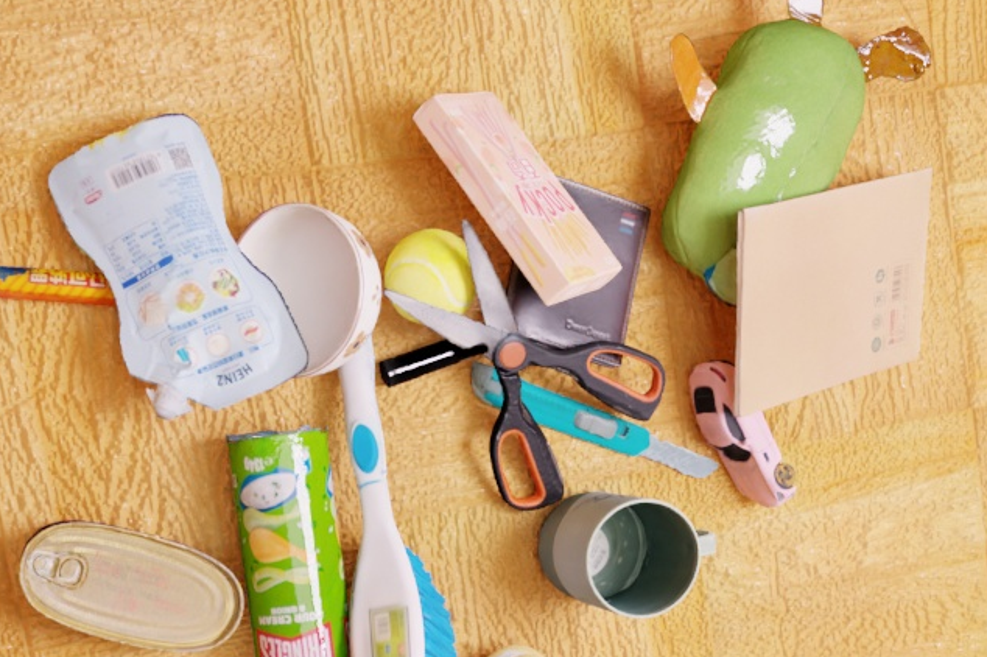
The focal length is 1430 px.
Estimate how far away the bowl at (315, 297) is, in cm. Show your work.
Edges: (265, 210), (340, 367)
True span parallel to the image plane ~ 11.5 cm
Apparent span = sqrt((340 - 265)**2 + (367 - 210)**2) = 174 px
Distance from the camera = focal length * true span / apparent span = 1430 * 11.5 / 174 = 94.5 cm
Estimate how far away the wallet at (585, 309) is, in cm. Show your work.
Edges: (592, 187), (558, 345)
True span parallel to the image plane ~ 11.5 cm
Apparent span = sqrt((592 - 558)**2 + (345 - 187)**2) = 162 px
Distance from the camera = focal length * true span / apparent span = 1430 * 11.5 / 162 = 101.5 cm
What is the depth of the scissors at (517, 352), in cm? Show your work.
Edges: (467, 221), (647, 420)
True span parallel to the image plane ~ 18.6 cm
Apparent span = sqrt((647 - 467)**2 + (420 - 221)**2) = 268 px
Distance from the camera = focal length * true span / apparent span = 1430 * 18.6 / 268 = 99.2 cm
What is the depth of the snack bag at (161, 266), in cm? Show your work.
Edges: (109, 134), (238, 401)
True span parallel to the image plane ~ 19.1 cm
Apparent span = sqrt((238 - 109)**2 + (401 - 134)**2) = 297 px
Distance from the camera = focal length * true span / apparent span = 1430 * 19.1 / 297 = 92.0 cm
